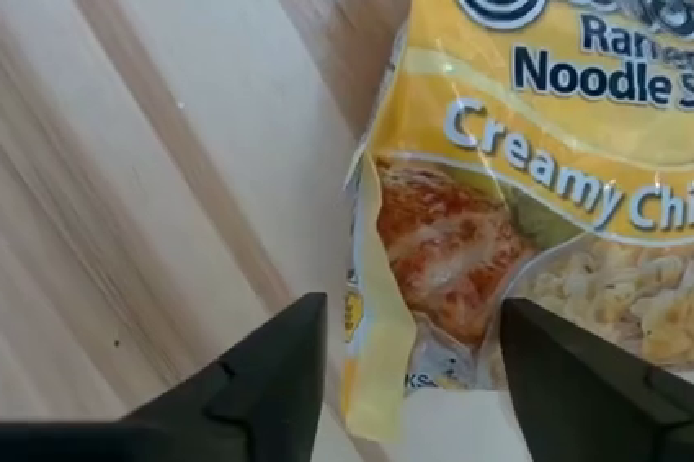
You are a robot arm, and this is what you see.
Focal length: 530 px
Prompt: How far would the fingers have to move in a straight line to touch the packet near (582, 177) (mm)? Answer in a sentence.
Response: It's 44mm.

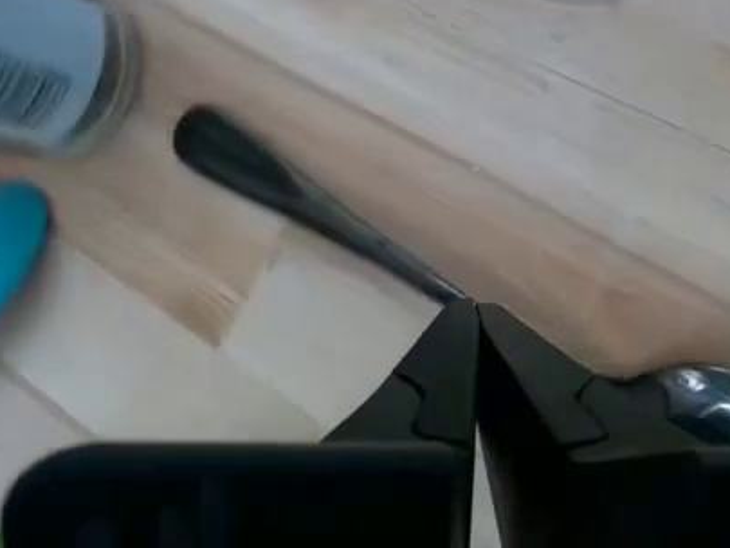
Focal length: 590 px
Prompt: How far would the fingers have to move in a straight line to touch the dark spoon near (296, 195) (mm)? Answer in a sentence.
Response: It's 74mm.

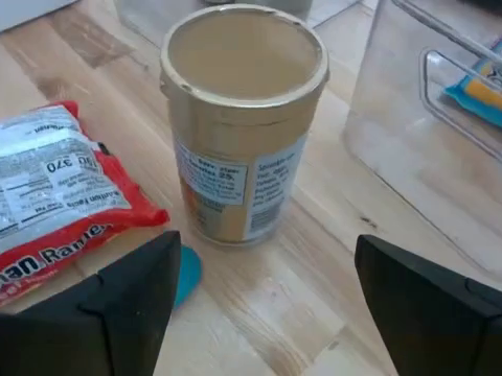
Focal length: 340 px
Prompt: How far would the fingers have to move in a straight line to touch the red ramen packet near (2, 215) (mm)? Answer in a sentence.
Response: It's 126mm.

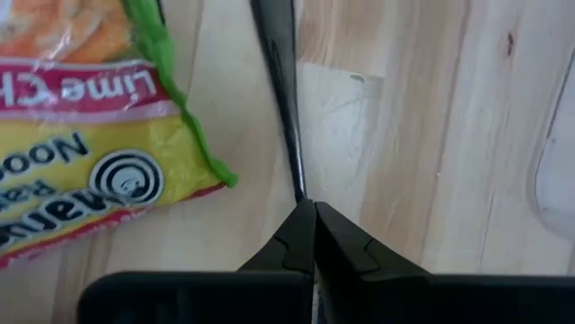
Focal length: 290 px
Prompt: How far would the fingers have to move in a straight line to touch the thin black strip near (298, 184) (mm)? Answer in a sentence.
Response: It's 29mm.

